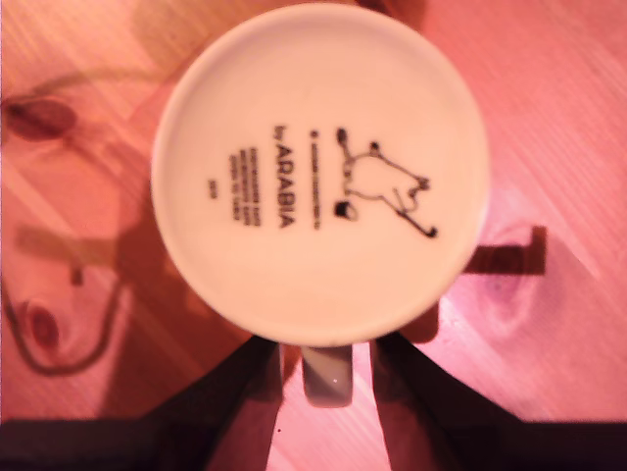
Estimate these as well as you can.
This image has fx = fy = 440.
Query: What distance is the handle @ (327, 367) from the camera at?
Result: 115mm
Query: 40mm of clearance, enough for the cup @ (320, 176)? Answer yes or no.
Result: no
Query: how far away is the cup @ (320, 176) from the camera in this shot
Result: 90mm
